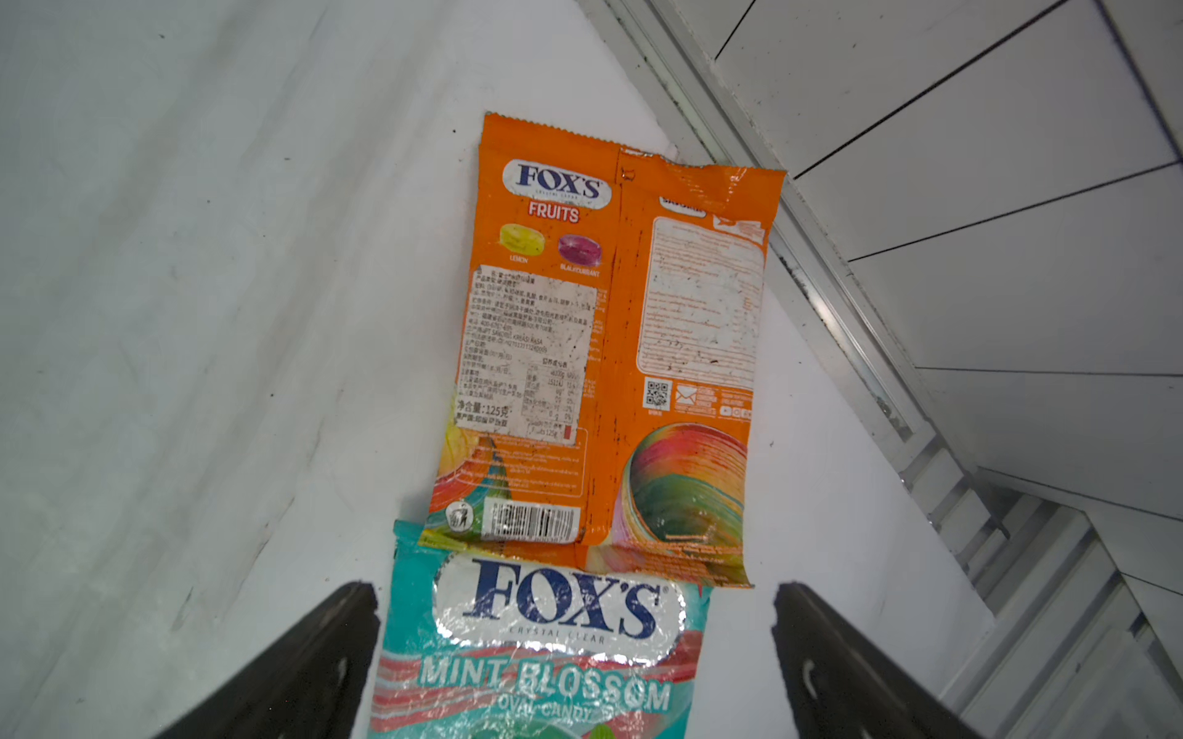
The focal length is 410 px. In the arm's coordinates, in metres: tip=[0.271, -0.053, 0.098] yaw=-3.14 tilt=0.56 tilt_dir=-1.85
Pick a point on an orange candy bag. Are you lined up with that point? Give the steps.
Orange candy bag: pixel (593, 463)
Where the gripper would land: (548, 524)
Gap right in the image: about 0.018 m
Gap up in the image: about 0.021 m
Image right, in the arm's axes = (cos(yaw), sin(yaw)) = (cos(-3.14), sin(-3.14)) = (-1.000, -0.002)
Image up, in the arm's axes = (-sin(yaw), cos(yaw)) = (0.002, -1.000)
Move = gap right * image right + gap up * image up = 0.018 * (-1.000, -0.002) + 0.021 * (0.002, -1.000) = (-0.018, -0.021) m
Goal = tip + move = (0.271, -0.053) + (-0.018, -0.021) = (0.253, -0.074) m
Distance to move = sqrt((-0.018)^2 + (-0.021)^2) = 0.028 m
Lined up (within 0.02 m)? 0.028 >= 0.02, so no
